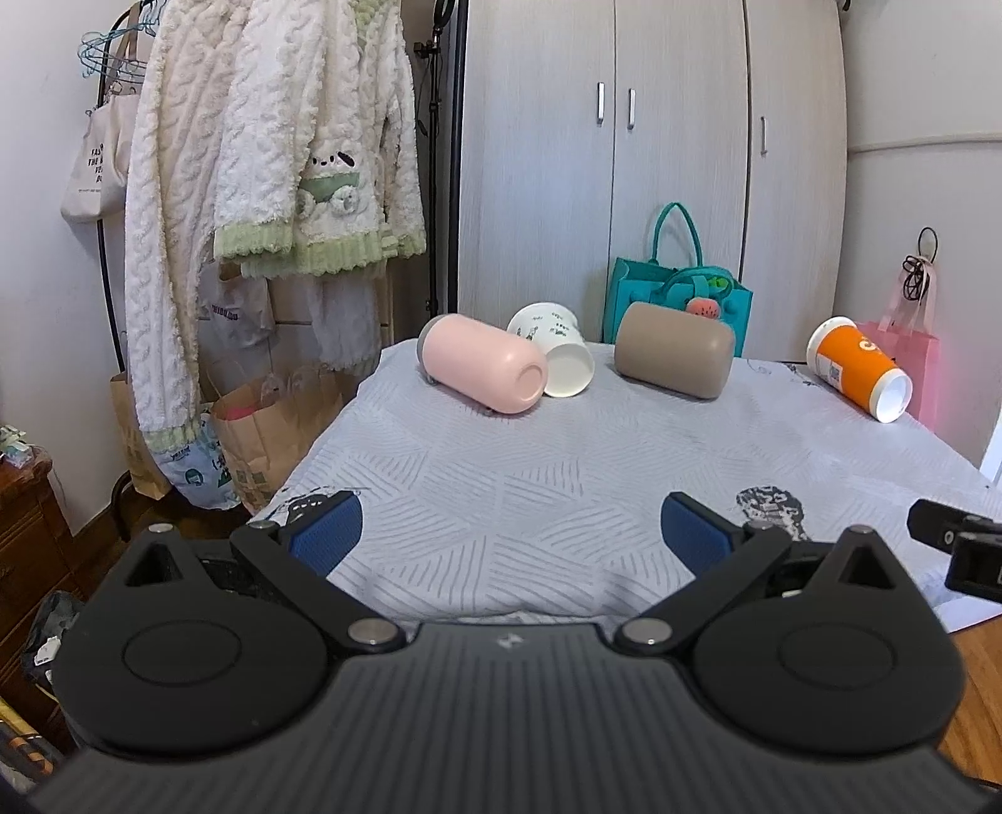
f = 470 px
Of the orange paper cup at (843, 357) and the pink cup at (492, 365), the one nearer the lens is the pink cup.
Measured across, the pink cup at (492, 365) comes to 0.06 m.
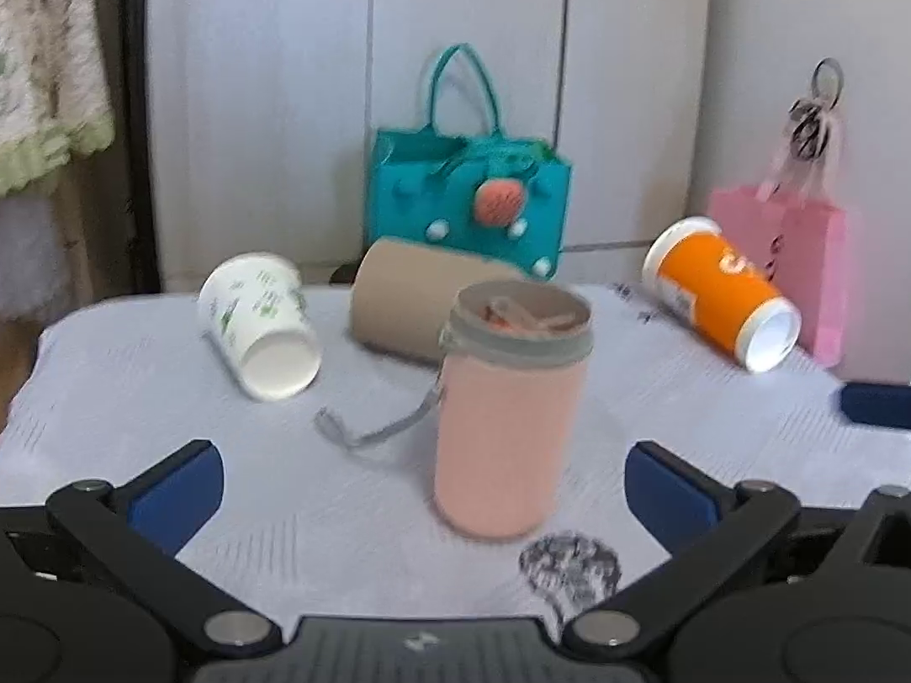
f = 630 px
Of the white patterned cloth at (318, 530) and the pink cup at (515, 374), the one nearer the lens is the pink cup.
